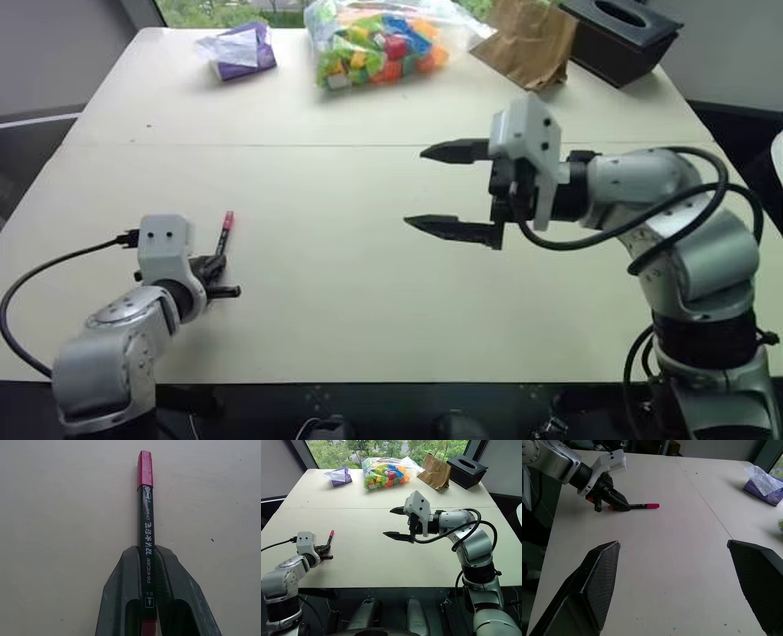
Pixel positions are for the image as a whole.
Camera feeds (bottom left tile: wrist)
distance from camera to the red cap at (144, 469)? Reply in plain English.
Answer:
The estimated depth of the red cap at (144, 469) from the camera is 11.8 centimeters.
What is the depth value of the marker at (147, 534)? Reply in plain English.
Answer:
Seen from the camera, the marker at (147, 534) lies at a depth of 10.0 centimeters.
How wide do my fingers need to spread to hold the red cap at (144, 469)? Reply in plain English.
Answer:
Width-wise, the red cap at (144, 469) comes in at 1.1 centimeters.
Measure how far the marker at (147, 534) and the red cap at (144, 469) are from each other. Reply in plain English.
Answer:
The estimated distance from the red cap at (144, 469) to the marker at (147, 534) is 5.1 centimeters.
